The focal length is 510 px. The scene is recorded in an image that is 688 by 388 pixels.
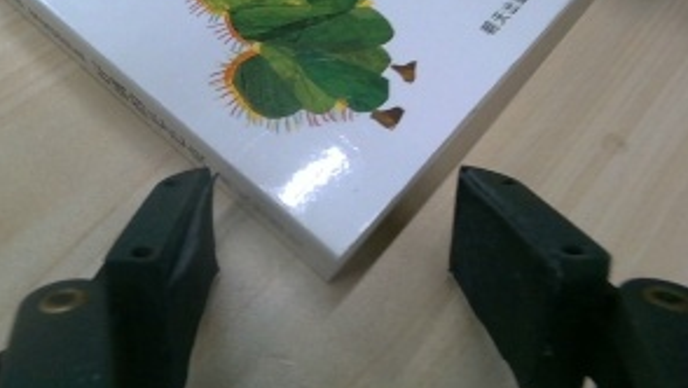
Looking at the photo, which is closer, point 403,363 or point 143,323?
point 143,323

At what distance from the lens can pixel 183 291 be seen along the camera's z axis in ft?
0.243

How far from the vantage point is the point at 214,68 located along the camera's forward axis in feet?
0.351

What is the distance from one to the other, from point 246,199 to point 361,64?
4.2cm

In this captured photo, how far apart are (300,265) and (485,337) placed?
0.134ft

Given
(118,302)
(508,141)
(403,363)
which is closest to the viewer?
(118,302)

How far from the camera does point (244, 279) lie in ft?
0.349

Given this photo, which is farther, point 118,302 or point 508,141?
point 508,141

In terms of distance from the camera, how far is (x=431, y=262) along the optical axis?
115 mm

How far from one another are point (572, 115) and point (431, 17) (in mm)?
47

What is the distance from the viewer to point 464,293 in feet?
0.350

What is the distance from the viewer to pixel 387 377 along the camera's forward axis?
0.338ft

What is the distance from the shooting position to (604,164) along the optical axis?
0.443ft

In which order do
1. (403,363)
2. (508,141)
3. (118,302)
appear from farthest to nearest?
(508,141) > (403,363) > (118,302)

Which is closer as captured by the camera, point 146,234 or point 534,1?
point 146,234

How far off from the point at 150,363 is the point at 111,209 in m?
0.051

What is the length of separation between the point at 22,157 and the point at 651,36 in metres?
0.177

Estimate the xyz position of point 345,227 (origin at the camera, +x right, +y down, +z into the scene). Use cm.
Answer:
(0.0, 0.6, 9.8)

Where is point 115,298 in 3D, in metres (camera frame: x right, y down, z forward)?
(-0.030, 0.014, 0.065)

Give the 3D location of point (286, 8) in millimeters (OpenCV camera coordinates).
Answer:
(-13, -42, 112)

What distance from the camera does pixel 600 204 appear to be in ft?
0.424

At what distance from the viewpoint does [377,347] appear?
0.105 metres

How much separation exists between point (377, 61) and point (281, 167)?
0.037 meters
